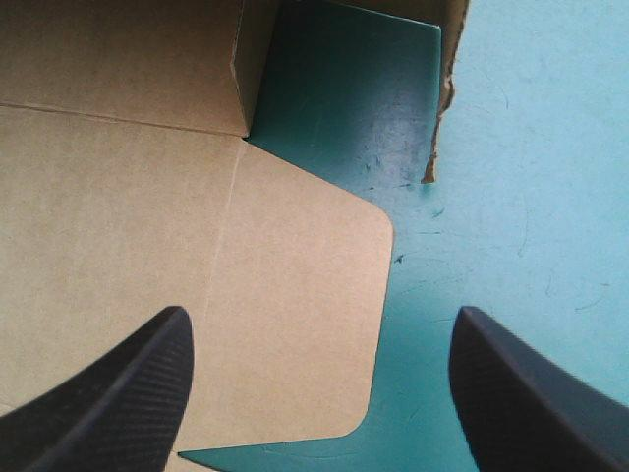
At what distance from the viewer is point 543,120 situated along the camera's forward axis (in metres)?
0.267

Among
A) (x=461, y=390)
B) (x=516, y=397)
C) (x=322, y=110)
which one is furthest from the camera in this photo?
(x=322, y=110)

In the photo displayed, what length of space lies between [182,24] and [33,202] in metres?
0.145

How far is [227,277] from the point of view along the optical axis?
27.7 centimetres

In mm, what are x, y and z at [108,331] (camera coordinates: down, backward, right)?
(68, -281, -118)

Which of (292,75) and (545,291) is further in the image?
(292,75)

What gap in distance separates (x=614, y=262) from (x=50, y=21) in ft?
1.217

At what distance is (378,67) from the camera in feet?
0.943

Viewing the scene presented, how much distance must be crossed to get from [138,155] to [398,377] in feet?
0.652

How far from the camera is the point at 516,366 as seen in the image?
0.293 ft

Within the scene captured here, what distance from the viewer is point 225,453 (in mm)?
259

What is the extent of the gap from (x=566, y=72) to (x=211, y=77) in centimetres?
20.5

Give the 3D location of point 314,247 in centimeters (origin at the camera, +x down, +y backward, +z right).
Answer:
(1.9, -27.3, 0.0)

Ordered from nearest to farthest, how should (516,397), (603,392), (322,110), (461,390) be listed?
1. (516,397)
2. (461,390)
3. (603,392)
4. (322,110)

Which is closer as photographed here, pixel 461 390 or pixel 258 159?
pixel 461 390

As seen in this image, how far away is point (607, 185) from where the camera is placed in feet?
0.836

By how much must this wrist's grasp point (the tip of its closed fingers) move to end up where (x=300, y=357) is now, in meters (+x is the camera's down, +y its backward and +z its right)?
(0.046, -0.140, -0.008)

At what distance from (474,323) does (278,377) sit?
0.177 meters

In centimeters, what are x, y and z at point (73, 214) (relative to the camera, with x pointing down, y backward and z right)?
(0.1, -29.7, -14.6)

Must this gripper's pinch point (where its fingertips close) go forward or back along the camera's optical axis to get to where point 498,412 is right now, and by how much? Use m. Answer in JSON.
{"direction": "back", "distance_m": 0.028}

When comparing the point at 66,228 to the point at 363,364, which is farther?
the point at 66,228

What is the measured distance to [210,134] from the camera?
294 mm

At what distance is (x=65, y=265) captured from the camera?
29.2cm

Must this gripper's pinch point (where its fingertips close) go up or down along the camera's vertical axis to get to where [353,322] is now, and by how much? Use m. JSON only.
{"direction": "down", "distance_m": 0.027}

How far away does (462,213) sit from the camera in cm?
26.4

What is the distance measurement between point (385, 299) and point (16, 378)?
0.711 feet

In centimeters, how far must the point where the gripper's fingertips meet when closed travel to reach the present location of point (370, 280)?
14.6
